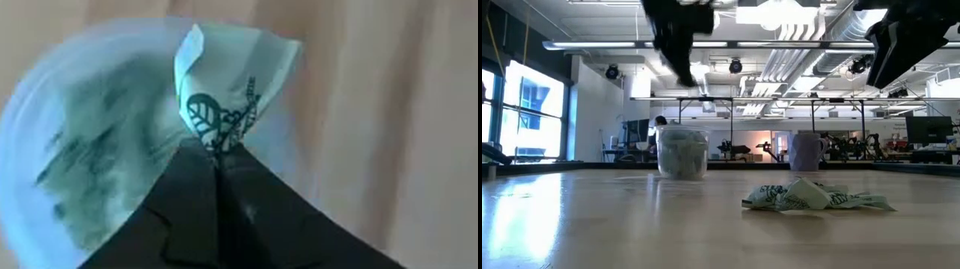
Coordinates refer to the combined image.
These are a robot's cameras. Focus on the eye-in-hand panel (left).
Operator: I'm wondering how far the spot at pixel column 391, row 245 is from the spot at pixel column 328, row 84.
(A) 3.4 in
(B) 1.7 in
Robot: (A)
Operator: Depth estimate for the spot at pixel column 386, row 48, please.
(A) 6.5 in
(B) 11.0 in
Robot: (B)
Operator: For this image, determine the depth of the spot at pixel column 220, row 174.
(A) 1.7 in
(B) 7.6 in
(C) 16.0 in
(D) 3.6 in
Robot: (D)
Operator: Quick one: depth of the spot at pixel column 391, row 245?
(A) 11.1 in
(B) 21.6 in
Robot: (A)
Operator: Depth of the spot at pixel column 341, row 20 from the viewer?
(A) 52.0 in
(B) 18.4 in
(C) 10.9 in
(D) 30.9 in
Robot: (C)
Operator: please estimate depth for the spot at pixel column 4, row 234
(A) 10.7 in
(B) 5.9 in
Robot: (A)
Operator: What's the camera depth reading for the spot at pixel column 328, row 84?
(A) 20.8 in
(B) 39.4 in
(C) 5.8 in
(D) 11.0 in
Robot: (D)
